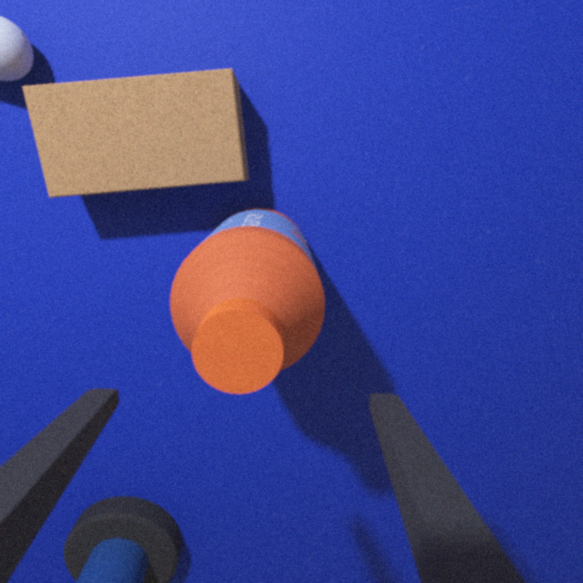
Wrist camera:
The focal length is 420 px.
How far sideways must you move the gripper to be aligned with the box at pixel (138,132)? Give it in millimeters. Left by 69 millimetres
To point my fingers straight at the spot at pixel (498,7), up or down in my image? Up
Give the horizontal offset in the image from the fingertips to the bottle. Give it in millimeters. Left by 3 millimetres
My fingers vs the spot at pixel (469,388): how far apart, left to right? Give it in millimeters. Right by 150 millimetres
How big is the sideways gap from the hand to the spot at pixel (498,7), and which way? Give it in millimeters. Right by 137 millimetres
